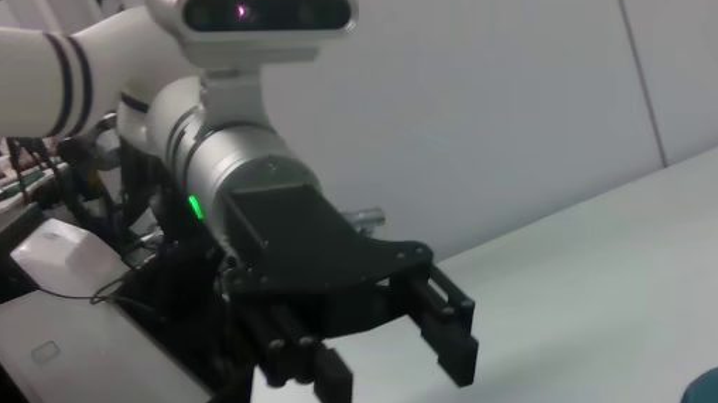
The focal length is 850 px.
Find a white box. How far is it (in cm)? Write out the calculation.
Location: (61, 255)
Endpoints: (38, 230), (97, 289)
Apparent span = √((97 - 38)² + (289 - 230)²) = 83 px
Real span ≈ 16.1 cm
Depth = focal length · real span / apparent span = 850 · 16.1 / 83 = 164.9 cm
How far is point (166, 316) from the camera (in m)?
1.728
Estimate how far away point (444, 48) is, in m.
0.754
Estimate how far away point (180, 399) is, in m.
1.712
